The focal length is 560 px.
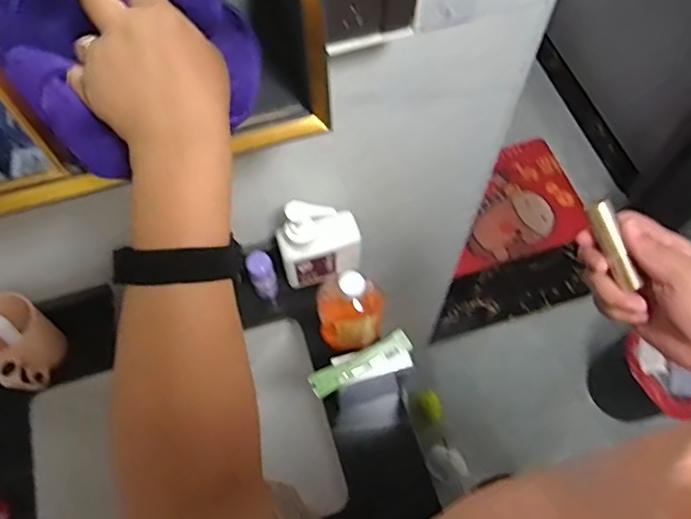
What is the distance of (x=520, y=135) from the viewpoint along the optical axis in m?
2.157

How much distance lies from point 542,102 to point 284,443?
172.0cm

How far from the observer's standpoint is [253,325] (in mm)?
903

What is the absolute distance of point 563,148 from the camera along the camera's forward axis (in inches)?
83.41

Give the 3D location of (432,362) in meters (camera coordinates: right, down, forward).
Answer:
(0.253, 0.300, 1.647)

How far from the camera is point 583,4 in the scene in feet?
6.581

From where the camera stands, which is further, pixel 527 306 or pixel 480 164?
pixel 527 306

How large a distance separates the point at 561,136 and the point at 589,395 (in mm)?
977

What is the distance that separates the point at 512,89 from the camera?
0.714 m

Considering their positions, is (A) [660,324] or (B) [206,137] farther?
(A) [660,324]

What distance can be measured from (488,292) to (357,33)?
4.398 feet

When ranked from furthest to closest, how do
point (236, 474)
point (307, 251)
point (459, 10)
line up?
point (307, 251) → point (459, 10) → point (236, 474)

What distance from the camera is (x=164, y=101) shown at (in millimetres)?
343

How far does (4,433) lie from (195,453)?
0.655 meters

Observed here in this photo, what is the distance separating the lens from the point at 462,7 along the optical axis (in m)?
0.547

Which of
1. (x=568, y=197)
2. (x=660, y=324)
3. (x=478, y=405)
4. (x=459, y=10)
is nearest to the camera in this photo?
(x=660, y=324)

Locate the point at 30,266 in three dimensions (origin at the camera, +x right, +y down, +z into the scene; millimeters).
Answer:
(-418, 9, 739)

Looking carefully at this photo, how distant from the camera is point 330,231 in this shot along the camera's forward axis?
763 mm

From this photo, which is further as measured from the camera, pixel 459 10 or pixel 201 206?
pixel 459 10

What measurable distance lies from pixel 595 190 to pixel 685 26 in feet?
1.995

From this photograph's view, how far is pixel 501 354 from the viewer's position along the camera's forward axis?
168.8 centimetres

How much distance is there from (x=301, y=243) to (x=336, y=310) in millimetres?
106

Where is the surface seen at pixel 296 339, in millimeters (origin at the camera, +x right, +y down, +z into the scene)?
(-77, 125, 882)
